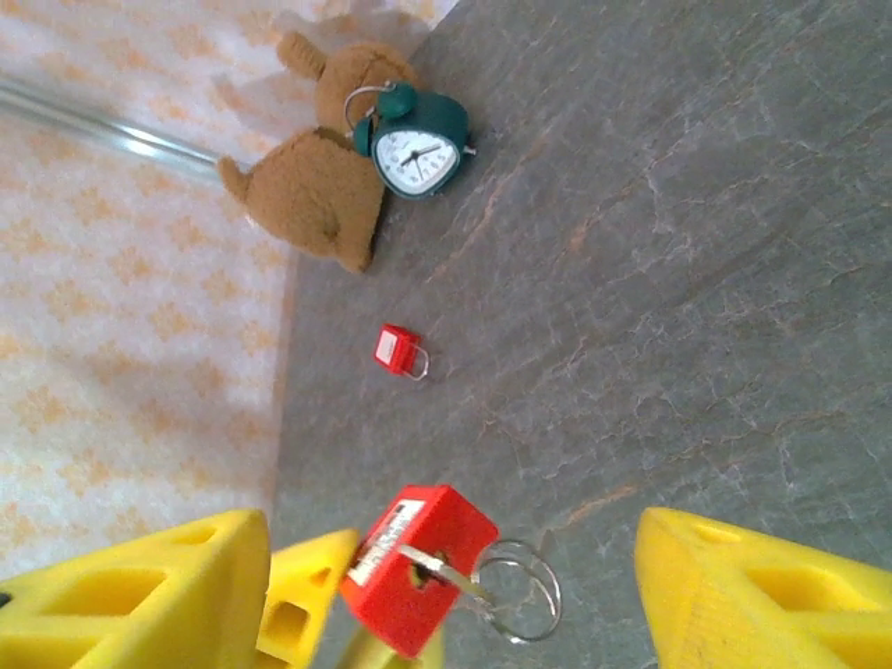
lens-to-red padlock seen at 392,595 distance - 5 in
